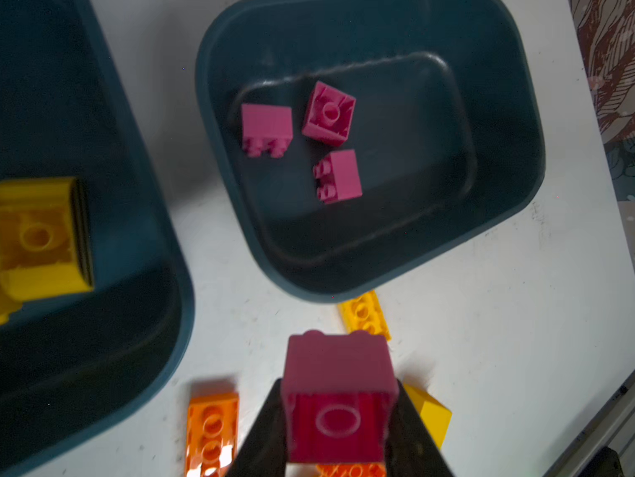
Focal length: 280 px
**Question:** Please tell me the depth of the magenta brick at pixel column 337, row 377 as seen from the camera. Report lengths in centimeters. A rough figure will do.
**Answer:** 8cm or so.

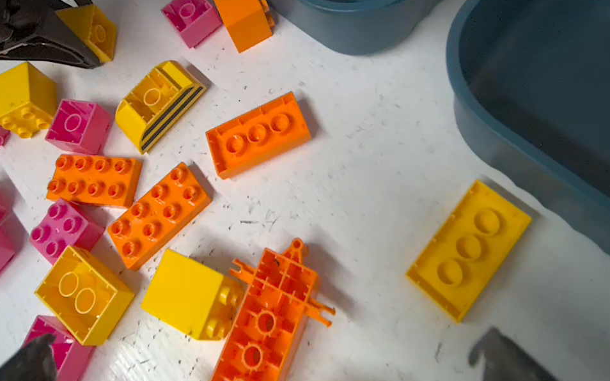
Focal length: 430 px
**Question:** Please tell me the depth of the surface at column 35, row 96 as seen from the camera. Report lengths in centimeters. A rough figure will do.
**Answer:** 30cm or so.

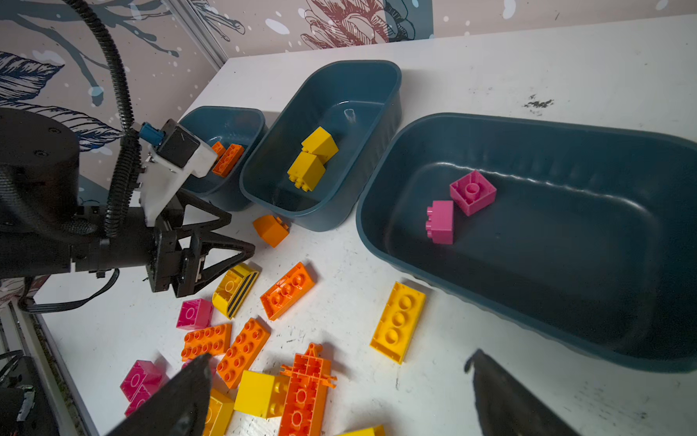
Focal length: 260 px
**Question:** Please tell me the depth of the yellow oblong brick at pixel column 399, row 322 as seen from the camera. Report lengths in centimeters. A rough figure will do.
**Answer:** 25cm or so.

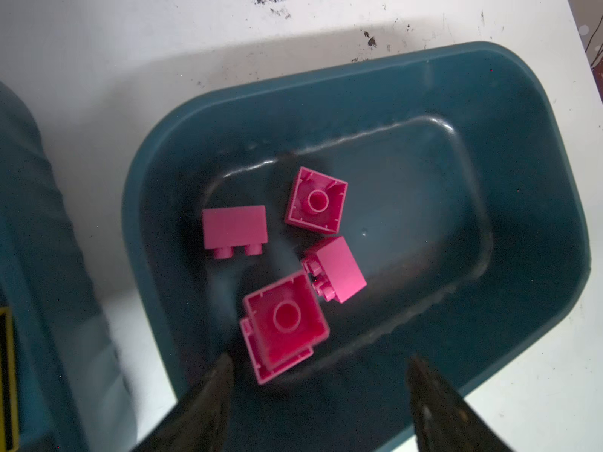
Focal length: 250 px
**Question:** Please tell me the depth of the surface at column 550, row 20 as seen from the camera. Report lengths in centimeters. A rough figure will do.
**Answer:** 25cm or so.

